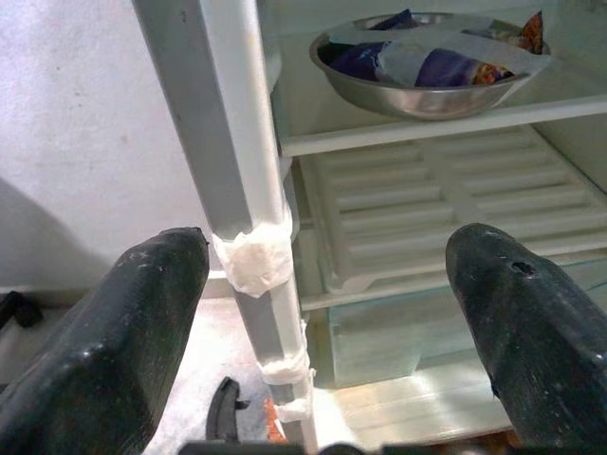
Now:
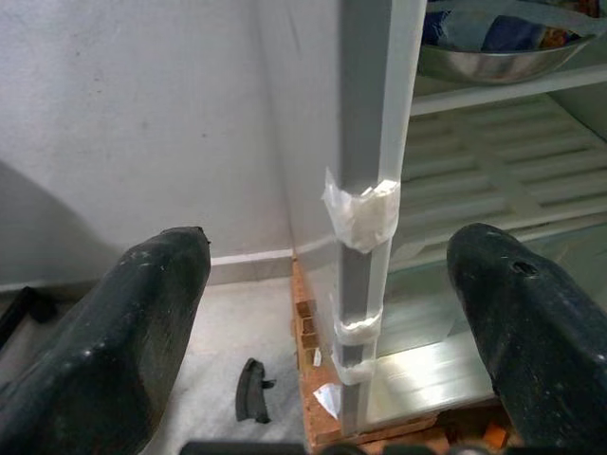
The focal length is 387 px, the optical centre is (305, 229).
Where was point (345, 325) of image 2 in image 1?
[262, 365]
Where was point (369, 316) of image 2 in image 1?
[287, 356]
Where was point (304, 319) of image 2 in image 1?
hidden
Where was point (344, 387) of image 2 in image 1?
[282, 423]
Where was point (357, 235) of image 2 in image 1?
[240, 279]
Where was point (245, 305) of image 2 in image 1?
[226, 322]
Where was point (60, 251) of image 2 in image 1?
[45, 259]
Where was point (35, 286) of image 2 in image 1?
[21, 291]
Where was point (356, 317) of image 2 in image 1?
[274, 357]
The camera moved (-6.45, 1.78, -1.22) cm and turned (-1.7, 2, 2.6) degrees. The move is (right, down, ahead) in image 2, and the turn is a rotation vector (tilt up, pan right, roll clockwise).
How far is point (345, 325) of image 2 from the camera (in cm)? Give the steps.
In image 1: (262, 365)
Lens distortion: small
With the camera's turn undone = (262, 365) rotated by (1.7, -2, -2.6) degrees = (255, 355)
Parallax in x = 255 - 345 = -90 px
Pixels from centre = 255 - 305 = -50 px
Depth = (focal length · move right - pixels from centre · move ahead) / parallax = (387 · (-6.45) - (-50) · (-1.22)) / (-90) = (-2496.15 - 61) / (-90) = -2557.15 / (-90) = 28.4 cm
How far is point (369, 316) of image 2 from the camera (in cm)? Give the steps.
In image 1: (287, 356)
Lens distortion: small
With the camera's turn undone = (287, 356) rotated by (1.7, -2, -2.6) degrees = (279, 345)
Parallax in x = 279 - 369 = -90 px
Pixels from centre = 279 - 305 = -26 px
Depth = (focal length · move right - pixels from centre · move ahead) / parallax = (387 · (-6.45) - (-26) · (-1.22)) / (-90) = (-2496.15 - 31.72) / (-90) = -2527.87 / (-90) = 28.1 cm
